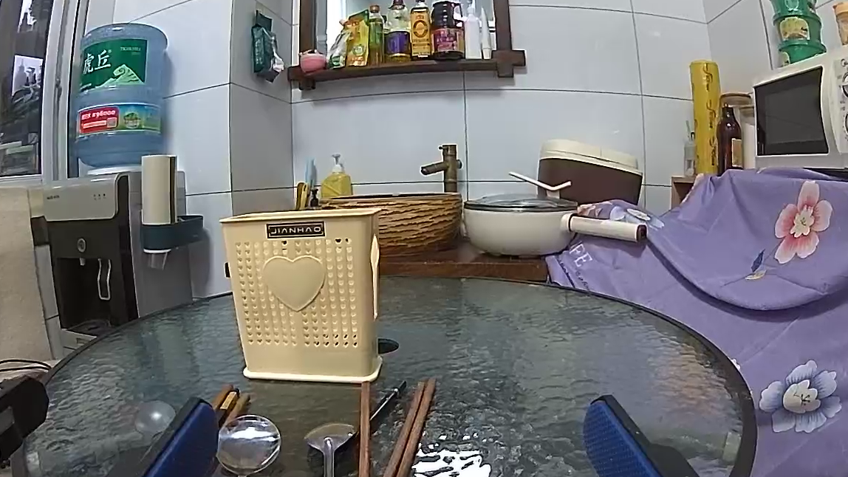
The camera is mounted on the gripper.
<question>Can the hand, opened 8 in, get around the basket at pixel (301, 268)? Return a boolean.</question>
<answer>true</answer>
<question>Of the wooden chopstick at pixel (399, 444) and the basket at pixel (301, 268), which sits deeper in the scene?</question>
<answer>The basket is deeper.</answer>
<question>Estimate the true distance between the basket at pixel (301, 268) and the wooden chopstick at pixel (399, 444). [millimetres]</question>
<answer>About 176 mm, straight-line.</answer>
